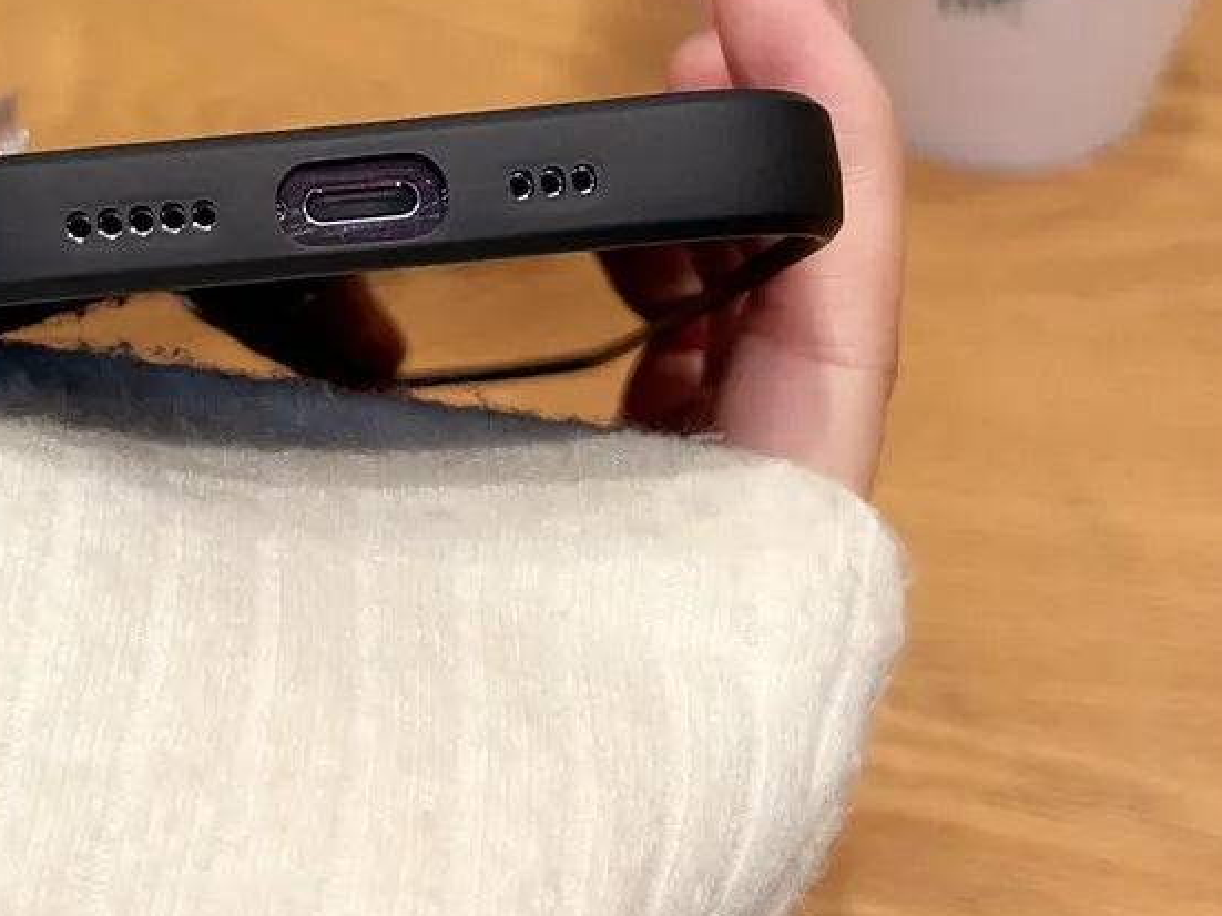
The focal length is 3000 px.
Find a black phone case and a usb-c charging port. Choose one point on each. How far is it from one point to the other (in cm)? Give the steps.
Black phone case: pixel (256, 202), depth: about 23.2 cm
Usb-c charging port: pixel (362, 200), depth: about 23.3 cm
Gap in the image plane: about 0.8 cm
Depth gap = 23.3 - 23.2 = 0.1 cm
Distance = sqrt(gap in the image plane^2 + depth gap^2) = sqrt(0.8^2 + 0.1^2) = 0.8 cm
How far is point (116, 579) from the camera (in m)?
0.247
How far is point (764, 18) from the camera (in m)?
0.278
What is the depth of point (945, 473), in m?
0.330
